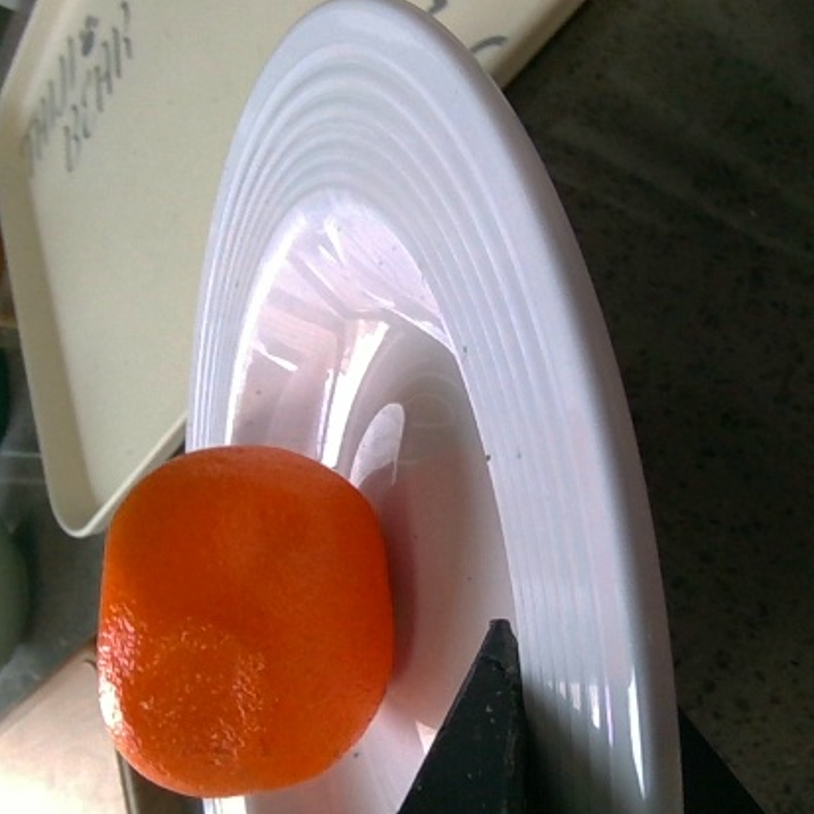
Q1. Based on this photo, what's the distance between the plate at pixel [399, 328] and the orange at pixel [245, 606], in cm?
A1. 5.8

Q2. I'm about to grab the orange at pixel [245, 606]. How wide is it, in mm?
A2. 53

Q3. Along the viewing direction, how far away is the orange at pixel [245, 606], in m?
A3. 0.139

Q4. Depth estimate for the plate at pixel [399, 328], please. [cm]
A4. 15.0

